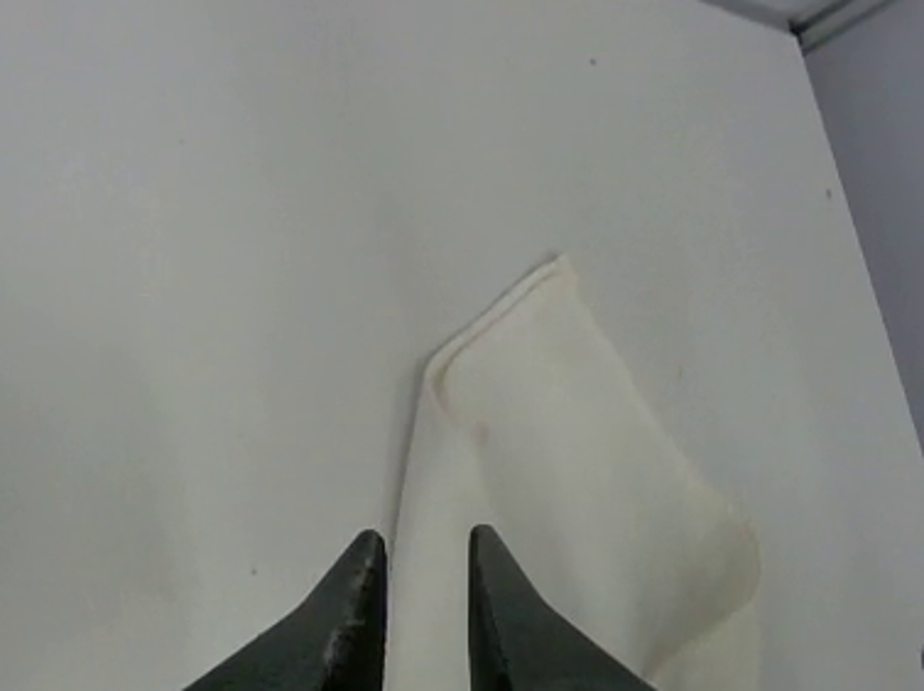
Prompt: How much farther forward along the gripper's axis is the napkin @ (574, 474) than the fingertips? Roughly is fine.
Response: Something like 21 cm.

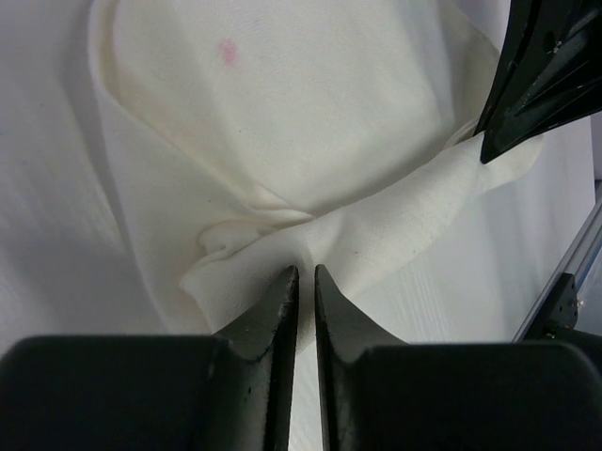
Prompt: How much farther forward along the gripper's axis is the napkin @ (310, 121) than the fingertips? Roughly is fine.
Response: Something like 6 cm.

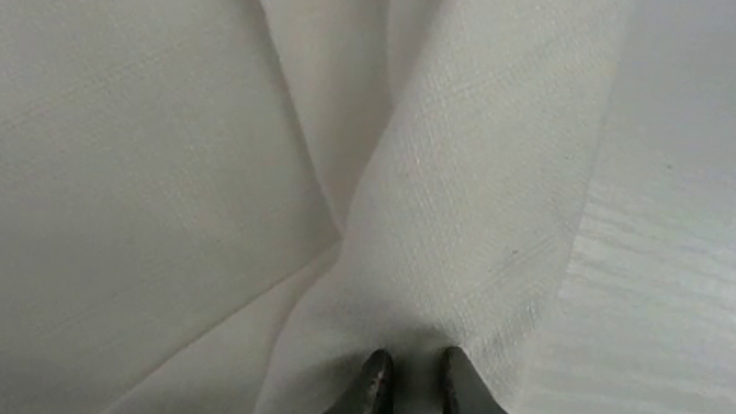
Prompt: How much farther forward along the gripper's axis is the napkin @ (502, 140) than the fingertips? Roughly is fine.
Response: Something like 4 cm.

